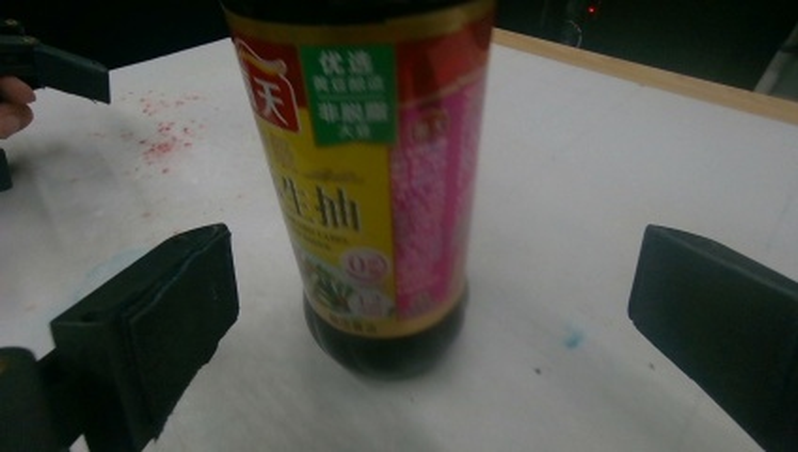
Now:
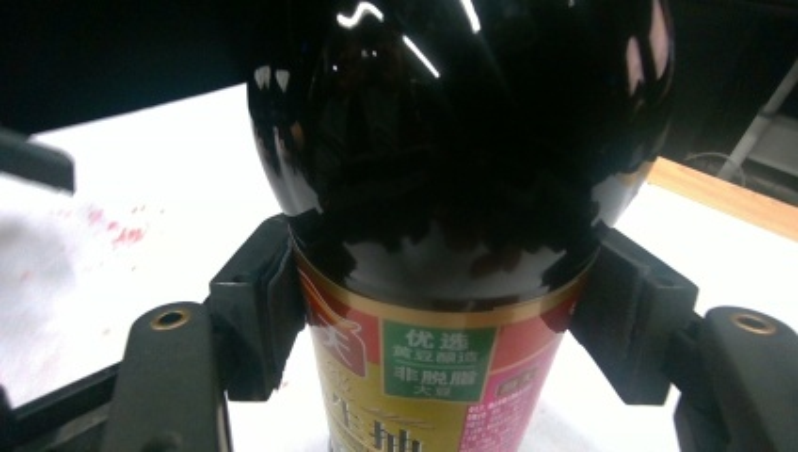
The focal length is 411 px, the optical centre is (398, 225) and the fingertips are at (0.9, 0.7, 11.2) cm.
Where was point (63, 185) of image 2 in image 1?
[98, 98]
